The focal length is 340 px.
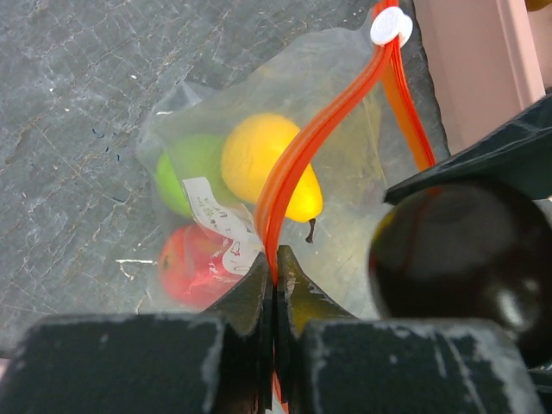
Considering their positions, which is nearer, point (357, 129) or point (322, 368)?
point (322, 368)

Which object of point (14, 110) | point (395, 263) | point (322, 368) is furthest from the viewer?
point (14, 110)

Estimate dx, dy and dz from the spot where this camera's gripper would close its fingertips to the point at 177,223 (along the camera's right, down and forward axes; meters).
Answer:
(-0.104, -0.001, 0.194)

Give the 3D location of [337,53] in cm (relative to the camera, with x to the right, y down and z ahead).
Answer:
(6.1, -16.7, 36.5)

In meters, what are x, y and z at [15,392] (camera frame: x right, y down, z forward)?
(-0.023, 0.016, 0.029)

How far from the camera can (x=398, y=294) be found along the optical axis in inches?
4.11

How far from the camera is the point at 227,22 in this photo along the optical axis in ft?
1.14

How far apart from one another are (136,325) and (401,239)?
0.304 feet

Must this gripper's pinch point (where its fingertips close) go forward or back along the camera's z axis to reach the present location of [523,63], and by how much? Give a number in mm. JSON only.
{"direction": "forward", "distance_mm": 87}

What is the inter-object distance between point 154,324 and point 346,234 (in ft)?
1.14

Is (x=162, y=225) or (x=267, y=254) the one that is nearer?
(x=267, y=254)

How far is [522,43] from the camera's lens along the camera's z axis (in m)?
0.23

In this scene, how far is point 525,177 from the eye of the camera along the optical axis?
0.11 m

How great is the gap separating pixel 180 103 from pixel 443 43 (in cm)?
26.9

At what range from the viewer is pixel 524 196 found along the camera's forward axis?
0.11 metres

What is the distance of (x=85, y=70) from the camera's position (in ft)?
1.09

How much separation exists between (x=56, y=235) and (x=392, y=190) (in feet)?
1.09

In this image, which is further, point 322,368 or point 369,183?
point 369,183

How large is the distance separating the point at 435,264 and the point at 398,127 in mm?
305

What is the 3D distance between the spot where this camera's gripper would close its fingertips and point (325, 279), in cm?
23.0

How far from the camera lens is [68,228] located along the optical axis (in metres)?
0.33

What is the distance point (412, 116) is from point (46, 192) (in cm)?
34.0

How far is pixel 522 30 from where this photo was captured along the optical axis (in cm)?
23.4

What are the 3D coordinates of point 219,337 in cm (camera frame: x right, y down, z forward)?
(-0.6, 1.3, 3.4)

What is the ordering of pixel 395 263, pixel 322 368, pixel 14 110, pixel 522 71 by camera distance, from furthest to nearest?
pixel 14 110, pixel 522 71, pixel 395 263, pixel 322 368

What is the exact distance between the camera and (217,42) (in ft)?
1.14

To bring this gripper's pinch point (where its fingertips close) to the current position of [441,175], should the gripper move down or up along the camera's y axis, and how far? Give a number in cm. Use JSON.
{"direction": "up", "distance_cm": 3.0}
